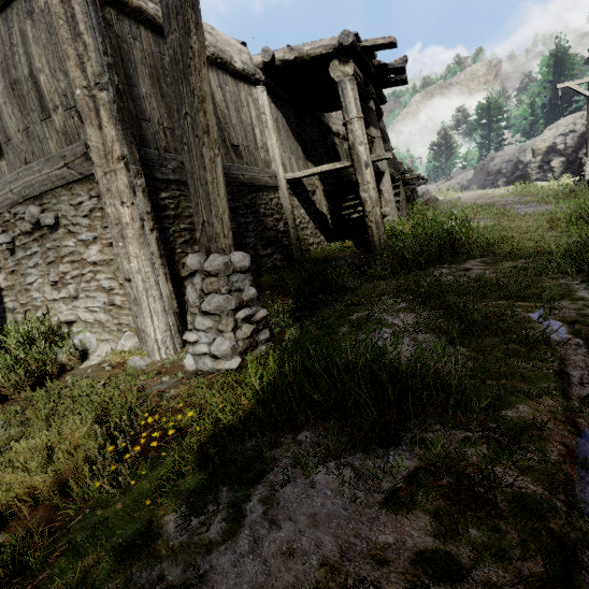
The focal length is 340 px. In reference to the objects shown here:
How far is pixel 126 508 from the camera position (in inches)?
81.4

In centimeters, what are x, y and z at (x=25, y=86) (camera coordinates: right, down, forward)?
(-359, -277, 452)

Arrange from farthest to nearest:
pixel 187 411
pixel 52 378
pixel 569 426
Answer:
pixel 52 378 > pixel 187 411 > pixel 569 426

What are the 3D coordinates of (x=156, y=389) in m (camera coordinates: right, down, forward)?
(-1.32, 0.90, 3.26)

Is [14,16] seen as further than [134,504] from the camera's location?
Yes

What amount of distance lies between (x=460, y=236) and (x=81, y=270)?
252 inches

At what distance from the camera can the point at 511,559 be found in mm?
1410

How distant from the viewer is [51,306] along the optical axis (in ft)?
17.2

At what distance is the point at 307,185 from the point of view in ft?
33.7

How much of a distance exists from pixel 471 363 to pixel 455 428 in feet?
2.44

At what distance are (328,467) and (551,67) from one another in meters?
54.8

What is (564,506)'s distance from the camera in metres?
1.59

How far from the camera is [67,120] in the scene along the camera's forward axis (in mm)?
4382

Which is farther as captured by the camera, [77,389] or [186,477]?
[77,389]

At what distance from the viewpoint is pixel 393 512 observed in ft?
5.45

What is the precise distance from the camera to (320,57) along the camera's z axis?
789 cm

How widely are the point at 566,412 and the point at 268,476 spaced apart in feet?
6.16

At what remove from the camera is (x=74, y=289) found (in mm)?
4821

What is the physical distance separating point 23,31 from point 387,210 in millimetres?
8169

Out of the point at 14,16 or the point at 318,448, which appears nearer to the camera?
the point at 318,448

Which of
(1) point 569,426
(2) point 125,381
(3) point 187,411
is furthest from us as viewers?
(2) point 125,381

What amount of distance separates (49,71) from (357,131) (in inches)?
228

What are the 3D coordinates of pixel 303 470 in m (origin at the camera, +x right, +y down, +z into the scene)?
(0.05, 0.98, 1.93)
